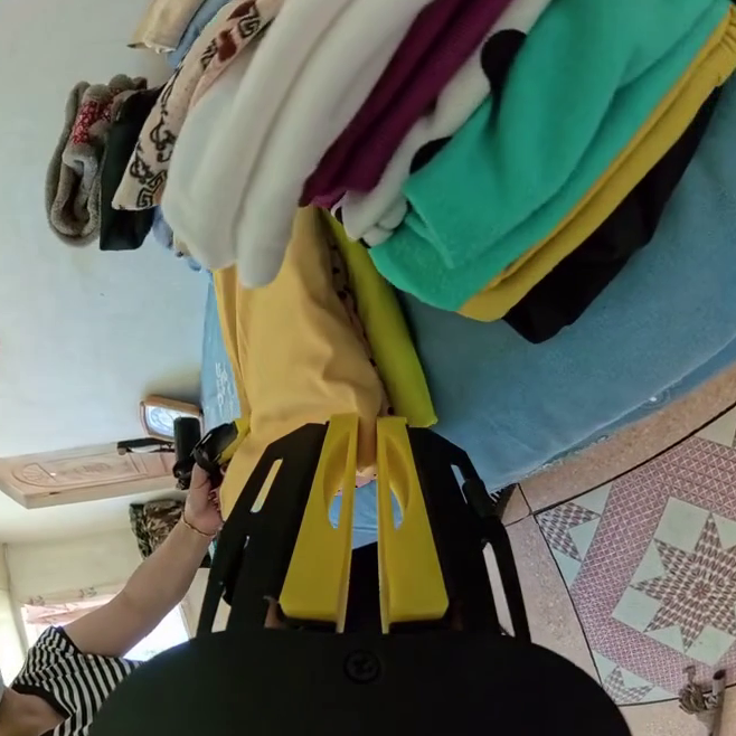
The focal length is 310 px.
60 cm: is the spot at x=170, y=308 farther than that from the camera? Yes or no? yes
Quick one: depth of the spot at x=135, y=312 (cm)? 126.1 cm
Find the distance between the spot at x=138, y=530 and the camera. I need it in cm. 270.2 cm
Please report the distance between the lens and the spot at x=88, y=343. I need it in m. 1.219 m
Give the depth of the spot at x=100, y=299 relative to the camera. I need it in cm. 110.2 cm
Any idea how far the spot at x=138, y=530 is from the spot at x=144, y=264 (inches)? 128.7 in
